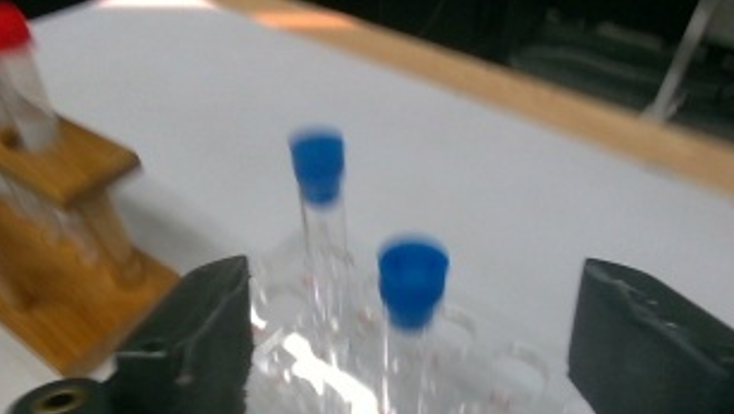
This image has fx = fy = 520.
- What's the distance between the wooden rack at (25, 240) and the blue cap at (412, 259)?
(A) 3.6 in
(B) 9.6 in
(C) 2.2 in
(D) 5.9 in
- (B)
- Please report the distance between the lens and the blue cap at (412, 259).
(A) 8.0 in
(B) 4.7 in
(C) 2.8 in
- (B)
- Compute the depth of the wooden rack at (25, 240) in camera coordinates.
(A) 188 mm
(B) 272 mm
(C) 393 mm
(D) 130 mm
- (B)
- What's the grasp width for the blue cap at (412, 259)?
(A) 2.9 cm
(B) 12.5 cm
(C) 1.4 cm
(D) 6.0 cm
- (C)
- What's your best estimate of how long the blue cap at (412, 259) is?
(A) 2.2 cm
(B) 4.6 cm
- (A)
